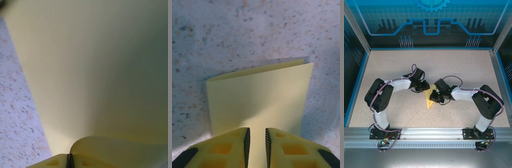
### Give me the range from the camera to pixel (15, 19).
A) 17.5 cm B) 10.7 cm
B) 10.7 cm

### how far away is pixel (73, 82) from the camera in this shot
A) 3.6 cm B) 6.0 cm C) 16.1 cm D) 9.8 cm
D) 9.8 cm

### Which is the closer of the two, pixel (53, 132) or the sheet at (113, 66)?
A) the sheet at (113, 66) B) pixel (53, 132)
A) the sheet at (113, 66)

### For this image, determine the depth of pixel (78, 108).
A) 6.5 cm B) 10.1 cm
B) 10.1 cm

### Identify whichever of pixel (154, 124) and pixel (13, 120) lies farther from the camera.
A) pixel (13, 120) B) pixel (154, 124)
A) pixel (13, 120)

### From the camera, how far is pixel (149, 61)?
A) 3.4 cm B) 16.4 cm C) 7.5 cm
C) 7.5 cm

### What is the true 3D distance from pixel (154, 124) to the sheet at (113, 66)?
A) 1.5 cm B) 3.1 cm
B) 3.1 cm

